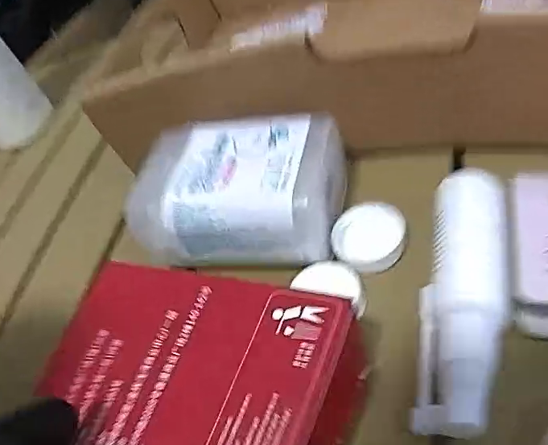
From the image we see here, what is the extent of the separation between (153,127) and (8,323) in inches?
5.31

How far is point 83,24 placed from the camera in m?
0.602

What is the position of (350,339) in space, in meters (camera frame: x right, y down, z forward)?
(0.023, 0.033, 0.141)

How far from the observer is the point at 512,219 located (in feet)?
0.555

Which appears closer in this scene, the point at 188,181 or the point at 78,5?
the point at 188,181

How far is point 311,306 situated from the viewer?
0.146 metres

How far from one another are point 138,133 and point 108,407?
151mm

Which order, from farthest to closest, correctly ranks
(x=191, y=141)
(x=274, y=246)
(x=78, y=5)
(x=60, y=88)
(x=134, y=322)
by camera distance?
(x=78, y=5) → (x=60, y=88) → (x=191, y=141) → (x=274, y=246) → (x=134, y=322)

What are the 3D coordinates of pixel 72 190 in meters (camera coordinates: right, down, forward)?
(-0.132, -0.025, 0.311)

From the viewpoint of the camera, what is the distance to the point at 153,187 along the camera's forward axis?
197 mm

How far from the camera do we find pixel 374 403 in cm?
15.6

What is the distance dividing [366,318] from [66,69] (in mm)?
456

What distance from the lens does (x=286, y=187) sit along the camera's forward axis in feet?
0.593

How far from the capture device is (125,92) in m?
0.229

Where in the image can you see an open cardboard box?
(423,34)

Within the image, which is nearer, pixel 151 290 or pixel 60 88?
pixel 151 290

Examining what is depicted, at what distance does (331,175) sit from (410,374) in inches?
3.43

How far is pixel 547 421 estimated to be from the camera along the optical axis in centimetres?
13.2

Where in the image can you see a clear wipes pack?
[246, 191]
